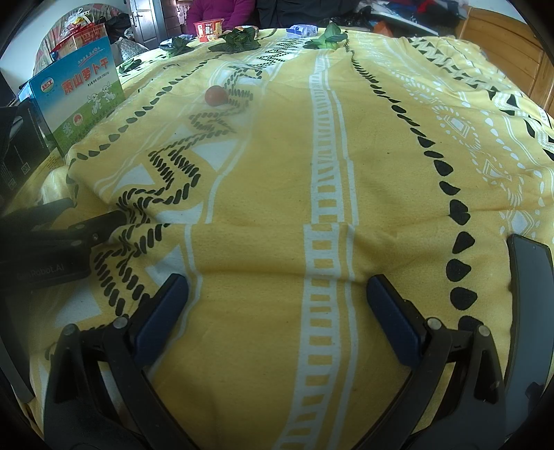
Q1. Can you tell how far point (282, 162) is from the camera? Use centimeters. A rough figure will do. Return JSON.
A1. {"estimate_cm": 14}

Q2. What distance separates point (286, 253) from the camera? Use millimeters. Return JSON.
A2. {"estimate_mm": 94}

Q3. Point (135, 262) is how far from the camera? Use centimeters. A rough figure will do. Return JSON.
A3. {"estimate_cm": 10}

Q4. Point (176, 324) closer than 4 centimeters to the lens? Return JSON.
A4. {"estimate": false}

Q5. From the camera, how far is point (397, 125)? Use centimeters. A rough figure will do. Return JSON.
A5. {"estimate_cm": 15}

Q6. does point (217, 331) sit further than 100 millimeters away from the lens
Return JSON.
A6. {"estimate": false}

